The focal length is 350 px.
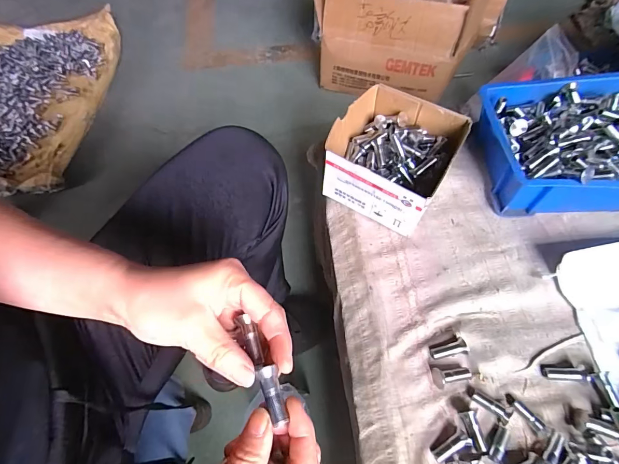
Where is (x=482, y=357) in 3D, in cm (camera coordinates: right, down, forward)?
(17.9, 12.9, 36.6)

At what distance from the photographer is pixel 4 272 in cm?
24.2

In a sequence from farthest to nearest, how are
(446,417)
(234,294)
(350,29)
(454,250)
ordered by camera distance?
(350,29), (454,250), (446,417), (234,294)

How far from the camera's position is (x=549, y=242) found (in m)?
0.437

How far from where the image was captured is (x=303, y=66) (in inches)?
46.37

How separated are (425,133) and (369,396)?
13.29 inches

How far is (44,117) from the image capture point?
101.7 cm

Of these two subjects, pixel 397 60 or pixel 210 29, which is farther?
pixel 210 29

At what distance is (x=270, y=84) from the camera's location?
116.6 centimetres

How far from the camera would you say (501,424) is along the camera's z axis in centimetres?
33.2

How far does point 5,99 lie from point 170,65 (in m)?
0.487

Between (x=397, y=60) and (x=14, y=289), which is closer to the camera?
(x=14, y=289)

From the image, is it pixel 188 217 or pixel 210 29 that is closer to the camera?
pixel 188 217

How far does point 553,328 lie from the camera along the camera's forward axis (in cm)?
39.0

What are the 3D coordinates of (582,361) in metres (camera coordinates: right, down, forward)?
(0.280, 0.133, 0.363)

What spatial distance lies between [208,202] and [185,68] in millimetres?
1003

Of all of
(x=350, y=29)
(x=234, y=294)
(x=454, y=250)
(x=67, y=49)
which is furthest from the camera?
(x=67, y=49)

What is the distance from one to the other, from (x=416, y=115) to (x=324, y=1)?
59.9 cm

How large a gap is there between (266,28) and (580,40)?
43.82 inches

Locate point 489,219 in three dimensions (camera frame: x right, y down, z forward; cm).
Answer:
(23.1, -1.6, 45.6)

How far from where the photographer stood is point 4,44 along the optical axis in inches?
47.69

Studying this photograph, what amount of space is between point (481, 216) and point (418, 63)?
623mm

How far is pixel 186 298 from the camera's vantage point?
0.223 meters
